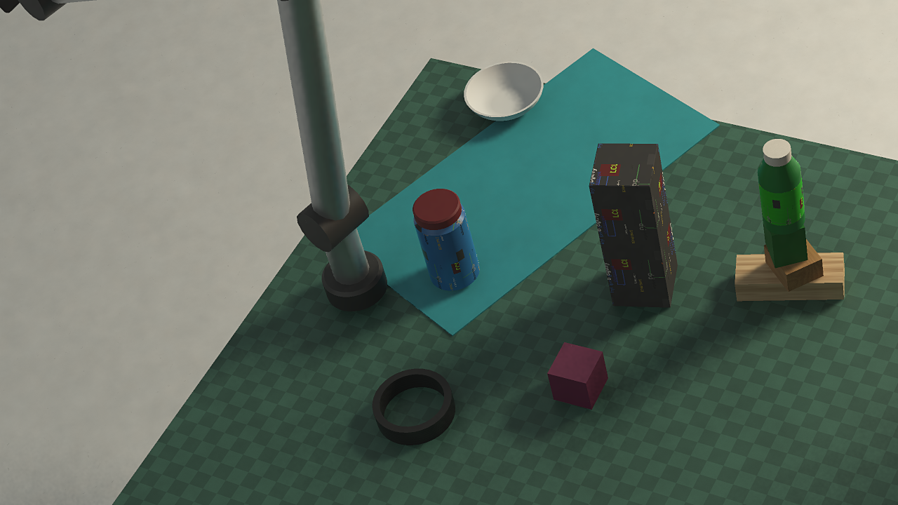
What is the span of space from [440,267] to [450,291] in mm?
48

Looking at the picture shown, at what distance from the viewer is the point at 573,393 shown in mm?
2278

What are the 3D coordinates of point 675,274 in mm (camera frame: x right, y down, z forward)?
(268, 26, 2391)

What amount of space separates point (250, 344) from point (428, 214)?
28.1 centimetres

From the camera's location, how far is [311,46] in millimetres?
2101

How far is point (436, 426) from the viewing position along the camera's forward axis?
228.9 centimetres

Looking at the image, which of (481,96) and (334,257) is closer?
(334,257)

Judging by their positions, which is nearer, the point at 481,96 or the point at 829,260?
the point at 829,260

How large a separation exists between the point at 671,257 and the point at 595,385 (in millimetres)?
190

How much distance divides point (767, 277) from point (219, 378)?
0.662 metres

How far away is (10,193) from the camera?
3662mm

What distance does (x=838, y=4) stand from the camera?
3580 mm

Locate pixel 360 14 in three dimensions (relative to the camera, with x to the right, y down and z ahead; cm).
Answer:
(-16.7, -45.1, 381.6)

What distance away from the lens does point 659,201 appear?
2.278m

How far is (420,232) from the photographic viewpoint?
2.376 m

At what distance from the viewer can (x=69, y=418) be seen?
3.265 meters
